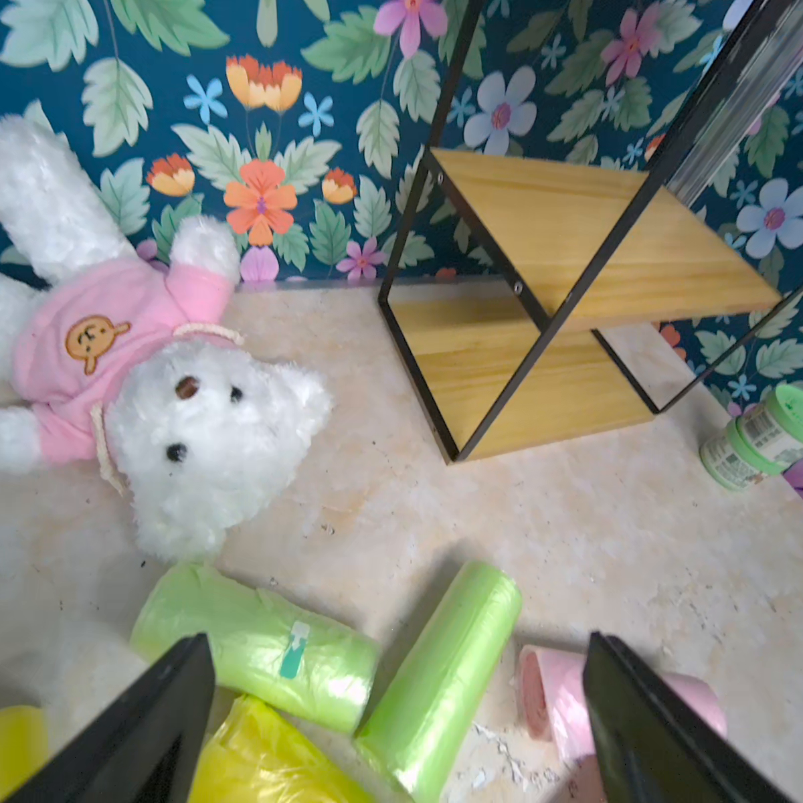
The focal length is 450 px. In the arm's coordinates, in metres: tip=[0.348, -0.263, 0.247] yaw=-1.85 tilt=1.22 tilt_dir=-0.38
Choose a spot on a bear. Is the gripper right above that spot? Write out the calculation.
Bear: at (202, 431)
Going straight down, the gripper lands at: (303, 764)
Error right in the image ≈ -0.088 m
Error up in the image ≈ 0.143 m
Image right, in the arm's axes = (cos(yaw), sin(yaw)) = (cos(-1.85), sin(-1.85)) = (-0.276, -0.961)
Image up, in the arm's axes = (-sin(yaw), cos(yaw)) = (0.961, -0.276)
Move = error right × image right + error up × image up = -0.088 × (-0.276, -0.961) + 0.143 × (0.961, -0.276) = (0.162, 0.045) m
Goal = tip + move = (0.348, -0.263) + (0.162, 0.045) = (0.510, -0.218) m
Length of the move = √(0.162² + 0.045²) = 0.168 m
Lined up (within 0.02 m)? 0.168 ≥ 0.02, so no
